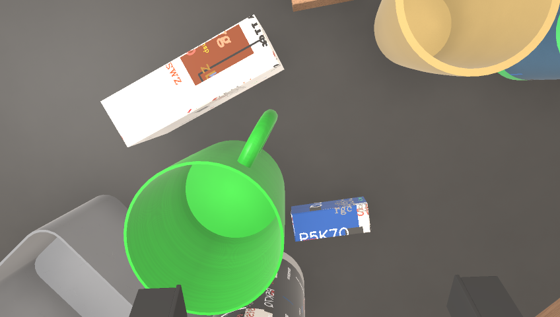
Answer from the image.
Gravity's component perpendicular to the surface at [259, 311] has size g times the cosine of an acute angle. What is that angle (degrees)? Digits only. 90
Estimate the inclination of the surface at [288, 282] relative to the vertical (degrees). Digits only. 0
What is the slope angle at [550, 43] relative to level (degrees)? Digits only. 90
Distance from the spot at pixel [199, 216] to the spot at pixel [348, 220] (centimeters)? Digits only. 13.0
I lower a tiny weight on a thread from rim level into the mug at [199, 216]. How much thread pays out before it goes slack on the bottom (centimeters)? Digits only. 11.7
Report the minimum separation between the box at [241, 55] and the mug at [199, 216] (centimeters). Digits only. 2.2
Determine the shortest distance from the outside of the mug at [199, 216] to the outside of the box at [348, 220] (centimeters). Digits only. 0.7
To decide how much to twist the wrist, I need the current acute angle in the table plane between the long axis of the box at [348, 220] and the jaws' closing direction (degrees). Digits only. 7
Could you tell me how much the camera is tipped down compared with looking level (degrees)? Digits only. 80
